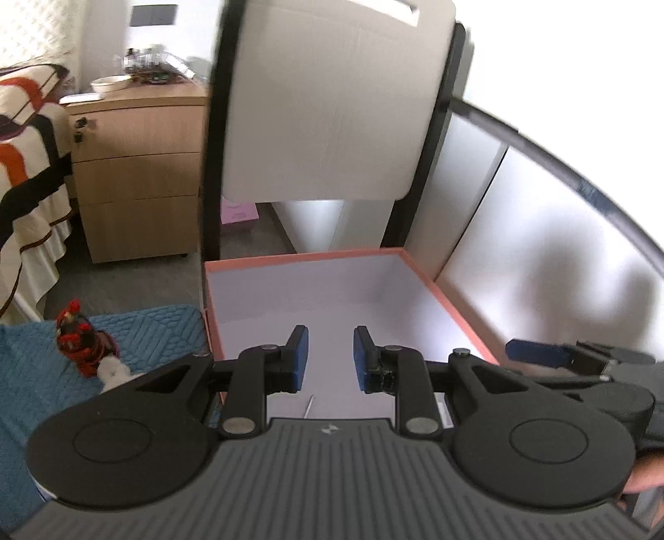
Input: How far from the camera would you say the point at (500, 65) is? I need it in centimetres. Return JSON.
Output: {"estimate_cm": 34.3}
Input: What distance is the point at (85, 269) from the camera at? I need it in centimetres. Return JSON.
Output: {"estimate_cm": 84.5}
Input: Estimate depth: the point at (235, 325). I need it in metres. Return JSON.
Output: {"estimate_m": 0.433}
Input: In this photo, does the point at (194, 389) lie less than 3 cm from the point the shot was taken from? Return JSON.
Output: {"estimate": false}
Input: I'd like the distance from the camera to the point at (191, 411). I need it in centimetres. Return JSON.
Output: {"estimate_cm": 6.5}
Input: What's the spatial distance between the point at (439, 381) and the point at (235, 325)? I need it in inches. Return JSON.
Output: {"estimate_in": 15.3}
